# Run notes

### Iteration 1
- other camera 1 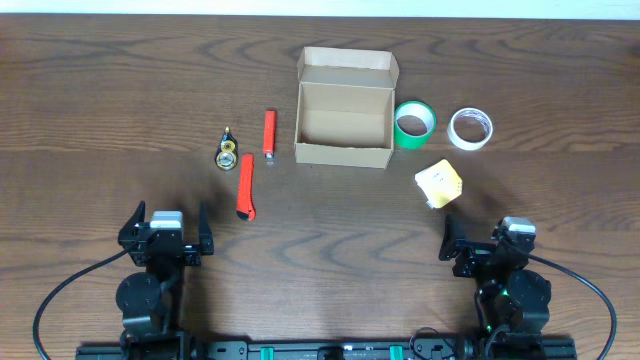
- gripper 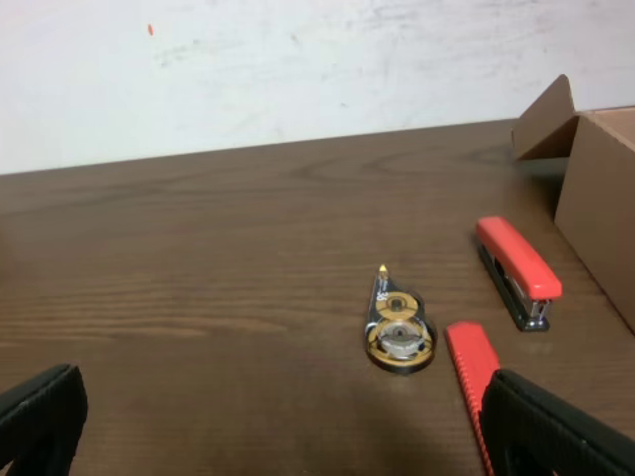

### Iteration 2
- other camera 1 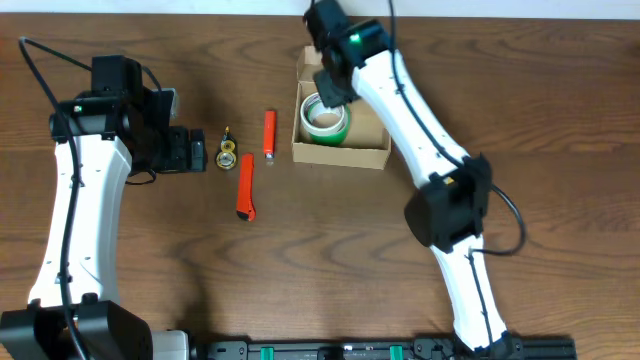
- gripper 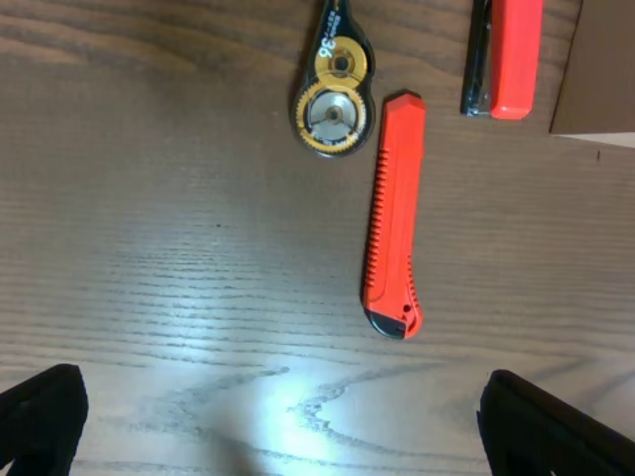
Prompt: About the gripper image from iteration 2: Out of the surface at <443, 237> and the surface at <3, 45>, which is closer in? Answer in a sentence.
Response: Looking at the surface at <443, 237> and the surface at <3, 45>, what sits nearer the lens is the surface at <3, 45>.

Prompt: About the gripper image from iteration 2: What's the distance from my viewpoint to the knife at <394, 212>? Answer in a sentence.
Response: Measured from the camera, the knife at <394, 212> is 26.2 centimetres away.

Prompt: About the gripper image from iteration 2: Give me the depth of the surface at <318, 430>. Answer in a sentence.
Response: Along the camera's viewing axis, the surface at <318, 430> is 29.9 centimetres out.

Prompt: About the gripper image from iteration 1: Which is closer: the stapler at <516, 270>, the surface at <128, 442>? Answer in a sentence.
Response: Between the surface at <128, 442> and the stapler at <516, 270>, the nearer to the camera turns out to be the surface at <128, 442>.

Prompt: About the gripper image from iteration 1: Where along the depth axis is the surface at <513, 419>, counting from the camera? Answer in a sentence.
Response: The surface at <513, 419> has a depth from the camera of 8.6 centimetres.

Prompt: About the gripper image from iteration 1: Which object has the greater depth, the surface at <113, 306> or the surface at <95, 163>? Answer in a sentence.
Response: In terms of distance to the camera, between the surface at <113, 306> and the surface at <95, 163> the larger belongs to the surface at <95, 163>.

